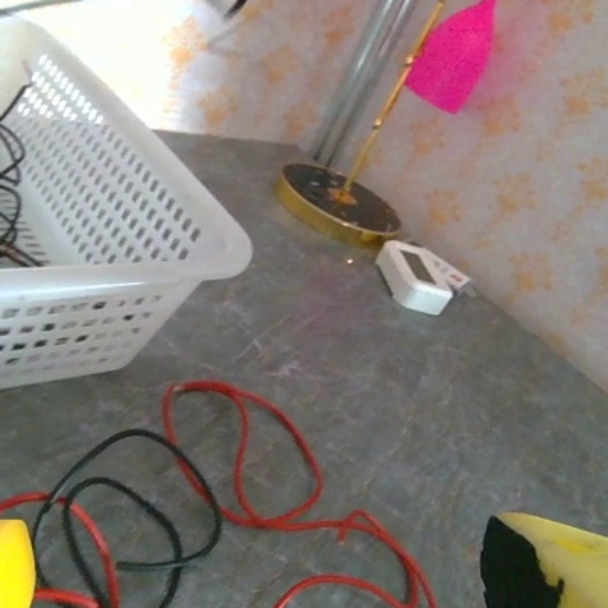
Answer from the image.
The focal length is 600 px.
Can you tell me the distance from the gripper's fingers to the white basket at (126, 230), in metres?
0.306
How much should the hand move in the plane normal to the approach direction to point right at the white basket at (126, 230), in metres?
left: 0.081; down: 0.037
